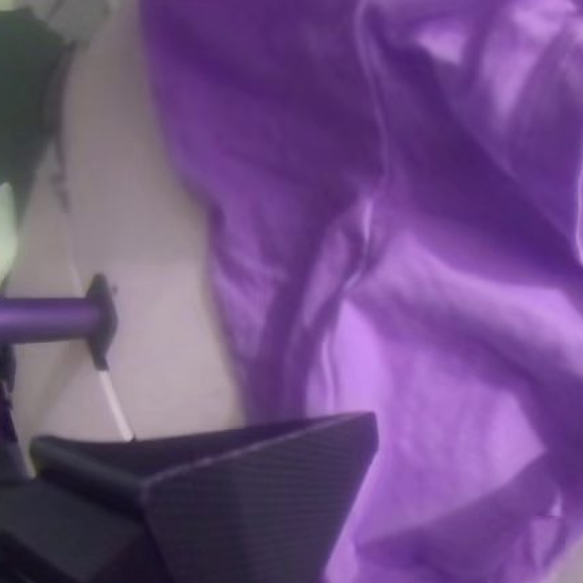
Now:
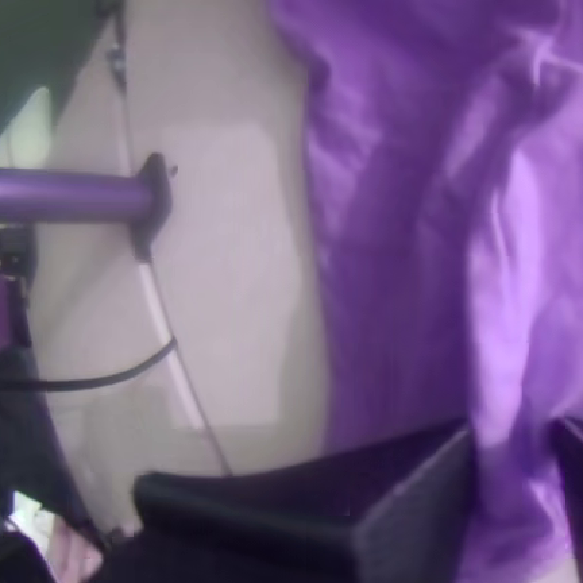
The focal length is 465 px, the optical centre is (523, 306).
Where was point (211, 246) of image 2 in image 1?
[153, 357]
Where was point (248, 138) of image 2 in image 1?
[169, 262]
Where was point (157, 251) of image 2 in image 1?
[111, 361]
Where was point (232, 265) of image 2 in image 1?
[171, 373]
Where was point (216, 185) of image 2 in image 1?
[150, 304]
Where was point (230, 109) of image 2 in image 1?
[152, 236]
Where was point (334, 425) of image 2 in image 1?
hidden
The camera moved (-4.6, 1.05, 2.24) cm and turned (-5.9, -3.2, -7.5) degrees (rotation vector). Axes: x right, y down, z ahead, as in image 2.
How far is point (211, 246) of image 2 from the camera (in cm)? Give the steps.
Match in image 1: (153, 357)
Lens distortion: too large to triangulate
Depth by eye ≈ 19.1 cm
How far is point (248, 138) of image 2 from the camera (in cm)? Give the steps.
Match in image 1: (169, 262)
Lens distortion: too large to triangulate
Depth by eye ≈ 17.9 cm
